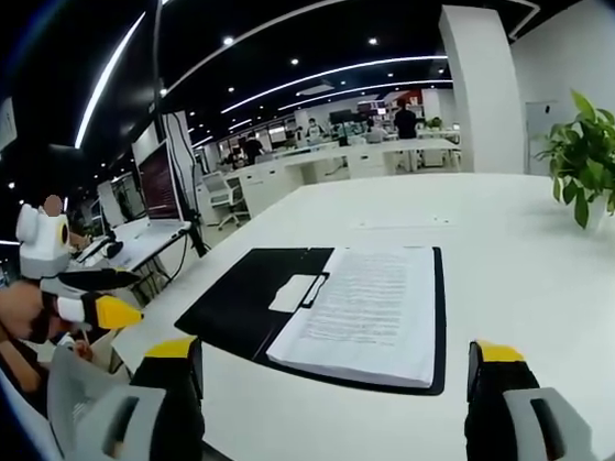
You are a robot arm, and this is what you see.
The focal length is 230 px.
How far from the spot at pixel x=365, y=188 is the spot at pixel x=425, y=84?
A: 6344 millimetres B: 4054 millimetres
Answer:
A
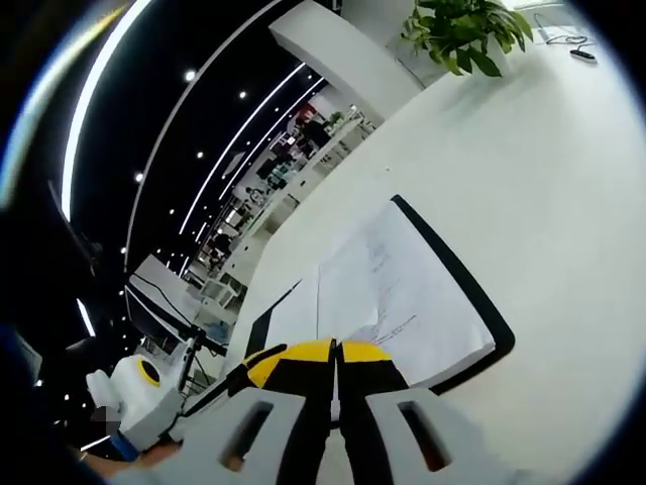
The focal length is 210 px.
How far from the spot at pixel x=498, y=333 is the spot at pixel x=289, y=234?
A: 371 millimetres B: 811 millimetres
Answer:
B
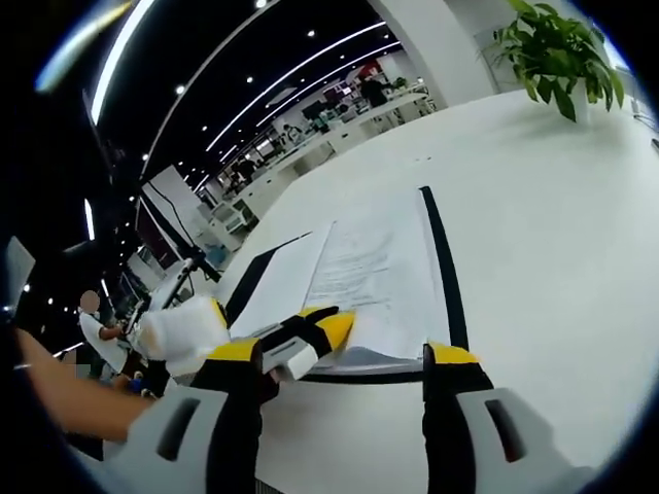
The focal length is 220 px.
How far from the spot at pixel x=467, y=92 is the spot at pixel x=215, y=139?
A: 3603 millimetres B: 5719 millimetres
Answer:
B
